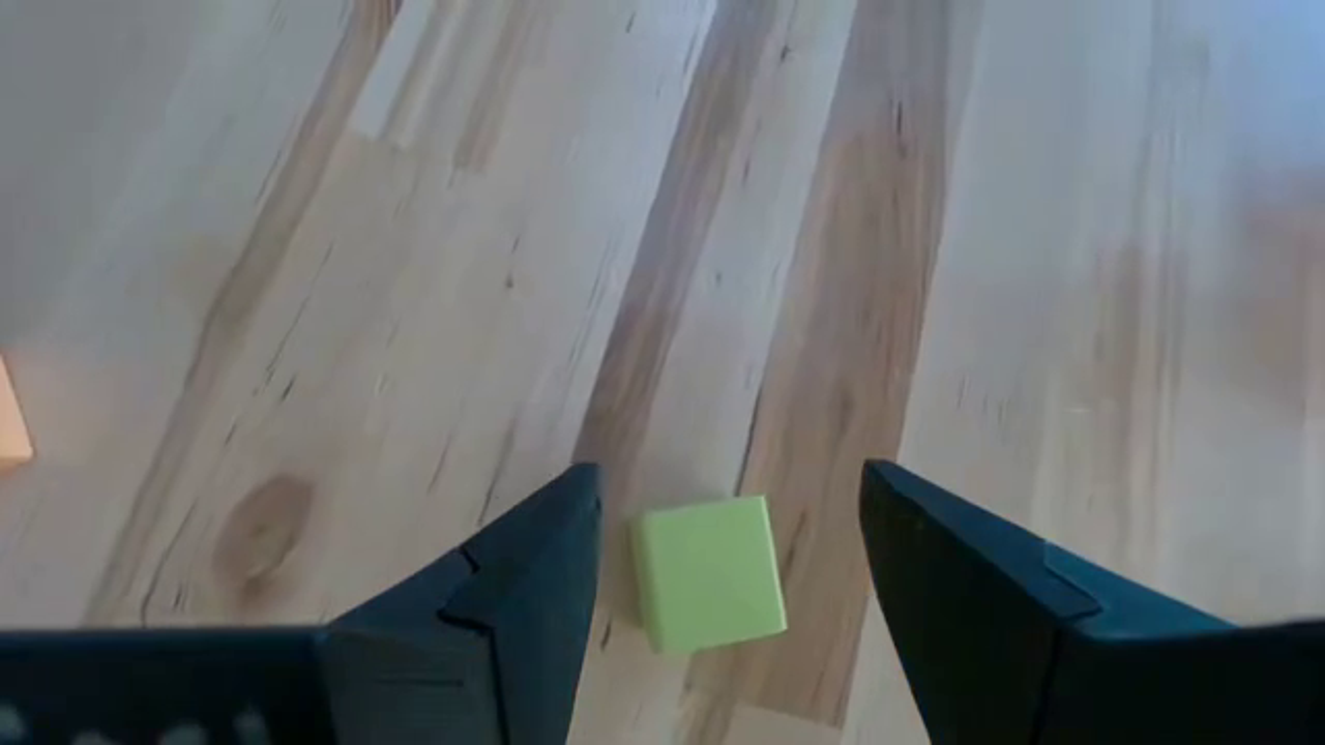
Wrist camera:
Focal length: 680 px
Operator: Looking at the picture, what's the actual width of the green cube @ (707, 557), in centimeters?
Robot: 3.0 centimeters
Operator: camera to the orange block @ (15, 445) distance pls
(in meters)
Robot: 0.155 meters
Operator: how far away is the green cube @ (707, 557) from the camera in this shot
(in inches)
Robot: 5.9 inches
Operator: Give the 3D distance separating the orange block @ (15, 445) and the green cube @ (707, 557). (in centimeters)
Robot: 16.2 centimeters
